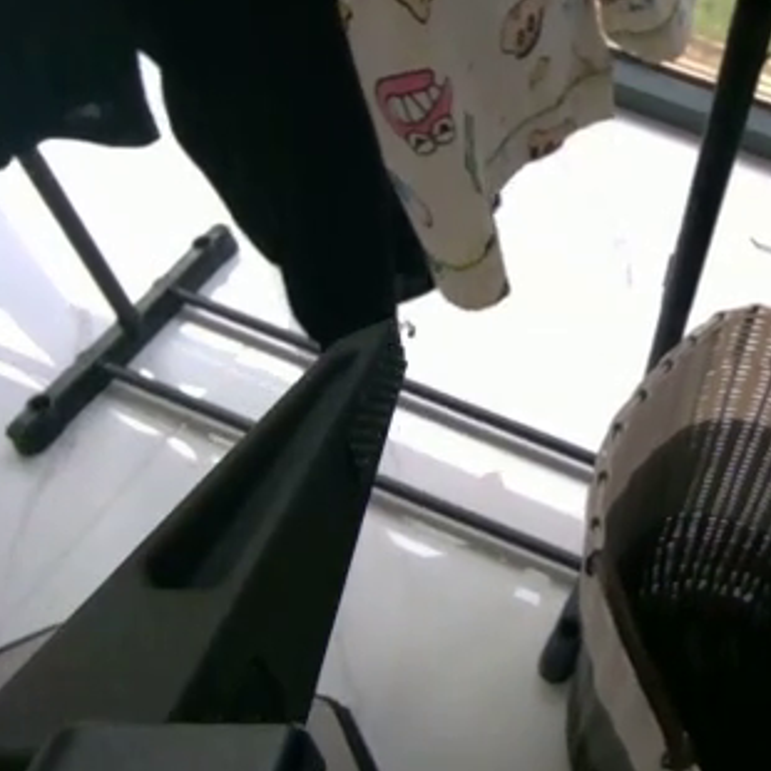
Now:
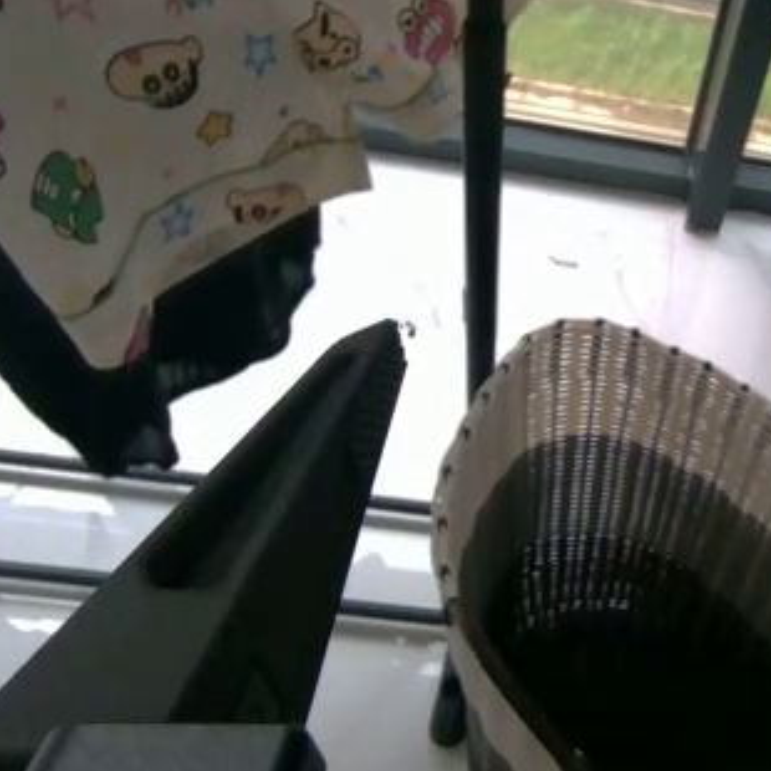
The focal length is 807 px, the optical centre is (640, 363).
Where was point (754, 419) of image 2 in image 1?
out of view
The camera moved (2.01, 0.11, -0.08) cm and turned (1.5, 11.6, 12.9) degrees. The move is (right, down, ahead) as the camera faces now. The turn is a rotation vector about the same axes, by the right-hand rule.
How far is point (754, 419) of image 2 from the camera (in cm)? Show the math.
Match in image 1: out of view, so can't triangulate
Depth by eye ≈ 80.6 cm
